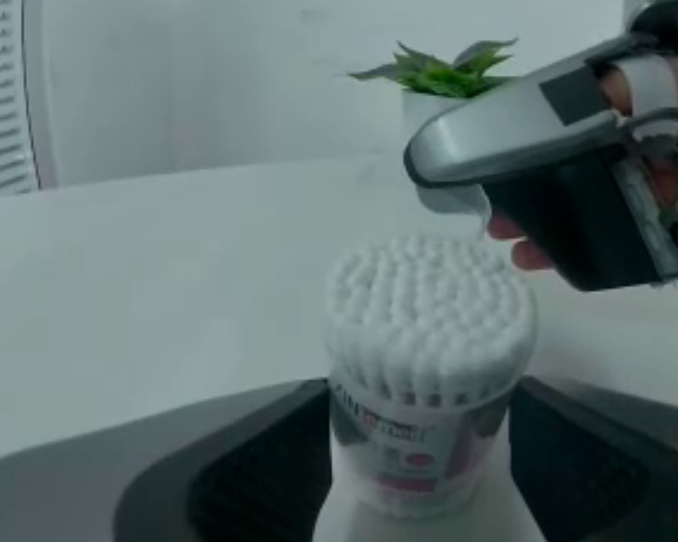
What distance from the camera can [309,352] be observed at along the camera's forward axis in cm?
19.1

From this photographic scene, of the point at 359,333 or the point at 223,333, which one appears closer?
the point at 359,333

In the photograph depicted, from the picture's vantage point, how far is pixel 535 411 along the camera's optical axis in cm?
8.0

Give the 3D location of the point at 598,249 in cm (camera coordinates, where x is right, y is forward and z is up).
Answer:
(11.8, 13.9, 0.6)

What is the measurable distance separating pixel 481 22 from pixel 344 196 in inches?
14.85

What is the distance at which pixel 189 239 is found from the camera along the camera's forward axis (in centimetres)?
28.2

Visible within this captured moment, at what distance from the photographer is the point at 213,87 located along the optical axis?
680 mm

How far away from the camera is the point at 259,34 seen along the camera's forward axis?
58.8 cm

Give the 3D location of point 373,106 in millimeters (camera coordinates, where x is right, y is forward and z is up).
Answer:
(51, 574, 281)

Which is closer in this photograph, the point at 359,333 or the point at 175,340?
the point at 359,333

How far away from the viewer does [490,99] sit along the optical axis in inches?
4.28

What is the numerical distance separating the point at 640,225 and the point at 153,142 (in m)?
0.79

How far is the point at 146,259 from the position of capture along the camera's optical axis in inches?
10.12

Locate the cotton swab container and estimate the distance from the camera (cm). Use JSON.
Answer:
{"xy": [414, 392], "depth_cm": 7.6}

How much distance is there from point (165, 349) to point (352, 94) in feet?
1.74

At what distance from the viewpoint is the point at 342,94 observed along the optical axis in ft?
1.92

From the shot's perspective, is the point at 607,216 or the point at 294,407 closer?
the point at 294,407
